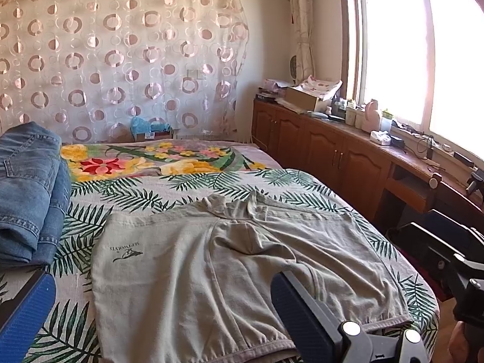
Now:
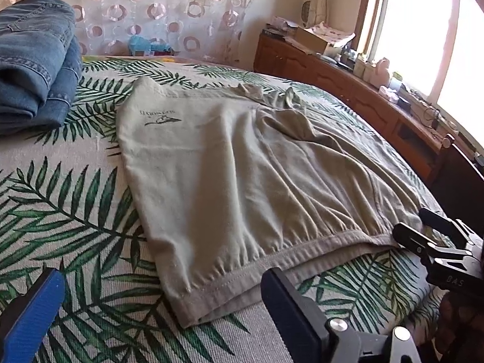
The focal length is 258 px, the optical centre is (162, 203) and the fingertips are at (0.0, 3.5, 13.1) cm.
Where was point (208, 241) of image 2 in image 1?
[139, 360]
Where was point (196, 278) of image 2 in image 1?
out of view
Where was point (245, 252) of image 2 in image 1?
out of view
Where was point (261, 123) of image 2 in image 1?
[212, 244]
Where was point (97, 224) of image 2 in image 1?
[73, 345]
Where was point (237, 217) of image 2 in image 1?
[163, 343]
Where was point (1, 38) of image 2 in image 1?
out of view
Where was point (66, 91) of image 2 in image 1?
[53, 232]
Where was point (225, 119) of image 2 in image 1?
[178, 248]
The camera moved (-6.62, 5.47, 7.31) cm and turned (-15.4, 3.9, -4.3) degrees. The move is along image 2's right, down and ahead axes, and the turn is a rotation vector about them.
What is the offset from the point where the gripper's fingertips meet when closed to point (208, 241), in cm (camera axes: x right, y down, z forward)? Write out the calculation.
Same point in image 1: (139, 360)
Lens distortion: large, but it mostly cancels out here
Without the rotation = (139, 360) rotated by (15.4, -3.9, 4.3) degrees = (117, 275)
Disparity in x = 117 - 208 = -91 px
Pixels from centre = 117 - 162 = -45 px
Depth = (focal length * move right - pixels from centre * move ahead) / disparity = (258 * (-6.62) - (-45) * 7.31) / (-91) = (-1707.96 - (-328.95)) / (-91) = -1379.01 / (-91) = 15.2 cm
Right of the camera = (x - centre x) * depth / focal length = (208 - 162) * 15.2 / 258 = 2.7 cm
Down from the camera = (y - centre y) * depth / focal length = (241 - 203) * 15.2 / 258 = 2.2 cm
From the fingertips = (right, down, depth) - fingertips = (2.7, 2.2, 15.2) - (0.0, 3.5, 13.1) = (2.7, -1.3, 2.1) cm
Would closing now pinch that exact spot? no
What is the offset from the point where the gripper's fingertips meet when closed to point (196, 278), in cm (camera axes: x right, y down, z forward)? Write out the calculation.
Same point in image 1: out of view, so can't triangulate
Depth by eye: about 12.1 cm
Right of the camera: about 1.7 cm
Down from the camera: about 3.7 cm
From the fingertips = (right, down, depth) - fingertips = (1.7, 3.7, 12.1) - (0.0, 3.5, 13.1) = (1.7, 0.2, -1.0) cm
Would closing now pinch that exact spot? yes
